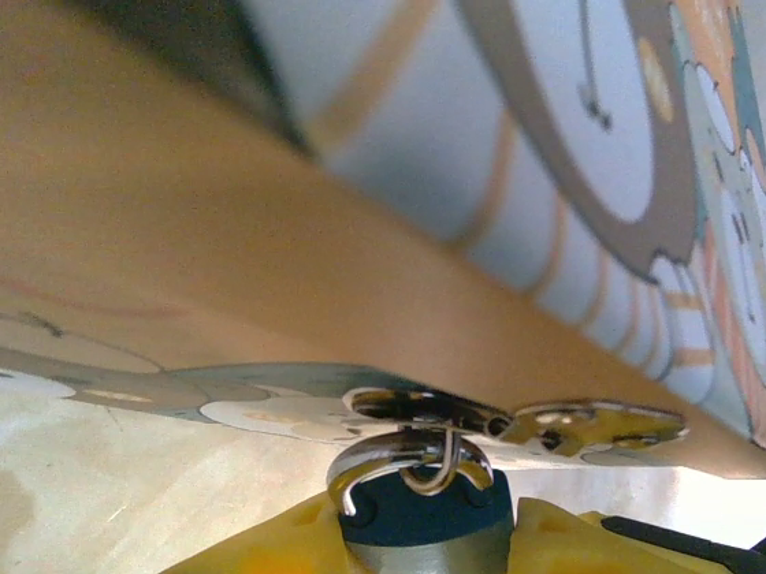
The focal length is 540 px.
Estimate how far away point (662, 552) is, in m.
0.12
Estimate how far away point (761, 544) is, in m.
0.14
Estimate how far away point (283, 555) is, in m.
0.07
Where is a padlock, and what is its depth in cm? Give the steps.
Pixel: (432, 533)
Endpoints: (342, 531), (509, 491)
Size in pixels = √((509 - 342)² + (531 - 491)²) = 172 px
True size ≈ 2.6 cm
Depth = focal length × true size / size in pixels = 540 × 2.6 / 172 = 8.2 cm
